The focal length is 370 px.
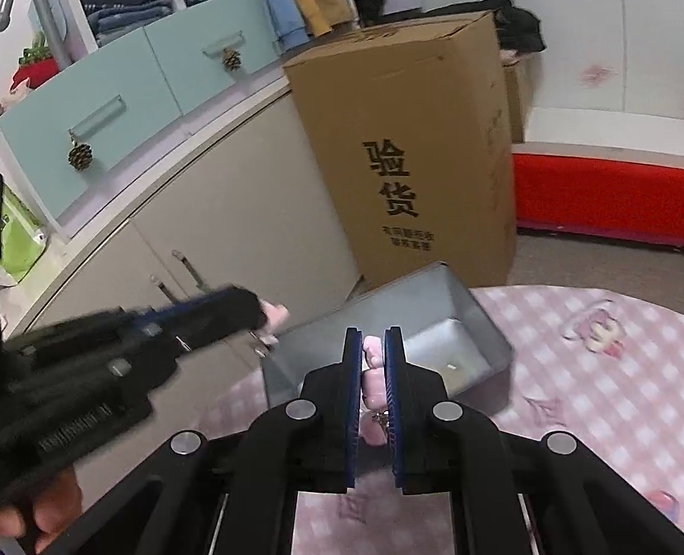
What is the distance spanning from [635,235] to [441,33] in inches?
37.06

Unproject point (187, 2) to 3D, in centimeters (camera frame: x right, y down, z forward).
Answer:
(-40.1, -65.9, 66.6)

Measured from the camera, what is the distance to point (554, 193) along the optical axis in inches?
40.37

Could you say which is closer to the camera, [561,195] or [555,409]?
[555,409]

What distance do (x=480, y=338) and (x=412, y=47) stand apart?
1.913 feet

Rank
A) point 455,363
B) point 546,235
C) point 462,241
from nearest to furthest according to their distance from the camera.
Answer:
point 455,363
point 462,241
point 546,235

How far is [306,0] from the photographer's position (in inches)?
30.65

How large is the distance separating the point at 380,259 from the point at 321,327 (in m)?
0.900

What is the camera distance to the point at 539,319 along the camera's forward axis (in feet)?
0.867

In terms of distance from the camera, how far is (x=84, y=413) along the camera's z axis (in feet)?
0.244

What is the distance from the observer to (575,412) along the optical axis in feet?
0.670

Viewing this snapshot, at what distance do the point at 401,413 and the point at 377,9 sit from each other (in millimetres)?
1354

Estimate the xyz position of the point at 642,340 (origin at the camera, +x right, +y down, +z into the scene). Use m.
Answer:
(0.225, 0.054, 0.211)

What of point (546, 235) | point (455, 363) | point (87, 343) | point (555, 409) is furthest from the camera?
point (546, 235)

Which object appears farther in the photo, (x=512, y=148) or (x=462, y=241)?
(x=512, y=148)

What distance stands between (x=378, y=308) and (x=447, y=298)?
0.056 meters

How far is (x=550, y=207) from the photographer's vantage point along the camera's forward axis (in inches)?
42.22

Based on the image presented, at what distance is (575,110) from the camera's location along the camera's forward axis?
1.059 m

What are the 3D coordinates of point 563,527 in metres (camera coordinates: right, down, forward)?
(0.037, 0.046, 0.046)

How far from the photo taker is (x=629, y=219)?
3.032 ft

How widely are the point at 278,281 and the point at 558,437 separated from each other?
36.41 inches

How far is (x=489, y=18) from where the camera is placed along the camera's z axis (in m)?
0.688

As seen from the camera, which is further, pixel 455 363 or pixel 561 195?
pixel 561 195
